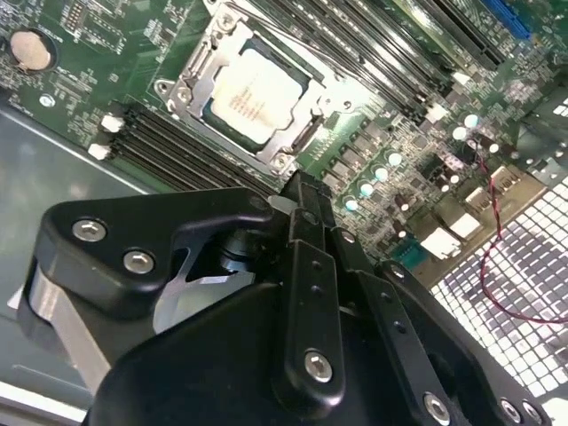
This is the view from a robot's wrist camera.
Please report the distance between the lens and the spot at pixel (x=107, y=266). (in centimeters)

Looks like 6.8 centimeters.

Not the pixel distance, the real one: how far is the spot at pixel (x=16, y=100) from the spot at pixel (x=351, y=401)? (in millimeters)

Roughly 247 millimeters.

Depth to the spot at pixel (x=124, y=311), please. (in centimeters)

7.0 centimeters or so.

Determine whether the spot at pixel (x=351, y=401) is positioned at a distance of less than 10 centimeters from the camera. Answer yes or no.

yes

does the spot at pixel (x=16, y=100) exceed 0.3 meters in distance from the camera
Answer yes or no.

no

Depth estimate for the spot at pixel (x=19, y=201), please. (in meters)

That's 0.235 meters.

